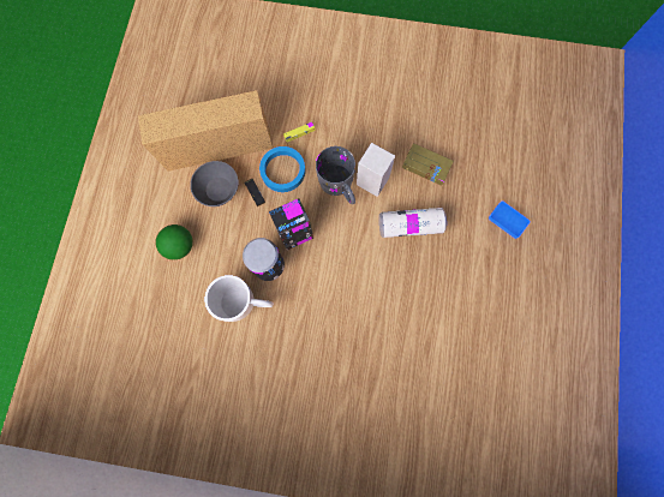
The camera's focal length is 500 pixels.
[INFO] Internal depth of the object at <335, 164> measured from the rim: 92 millimeters
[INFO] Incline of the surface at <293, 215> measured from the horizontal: 0 degrees
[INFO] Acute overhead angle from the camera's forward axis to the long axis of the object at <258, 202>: 25 degrees
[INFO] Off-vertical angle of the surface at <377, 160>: 90 degrees
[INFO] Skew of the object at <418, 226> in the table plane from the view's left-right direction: 4 degrees
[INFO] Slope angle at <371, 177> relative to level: 89 degrees
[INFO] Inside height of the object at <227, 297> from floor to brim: 87 millimeters
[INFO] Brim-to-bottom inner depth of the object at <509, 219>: 8 millimeters
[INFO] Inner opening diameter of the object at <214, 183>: 96 millimeters
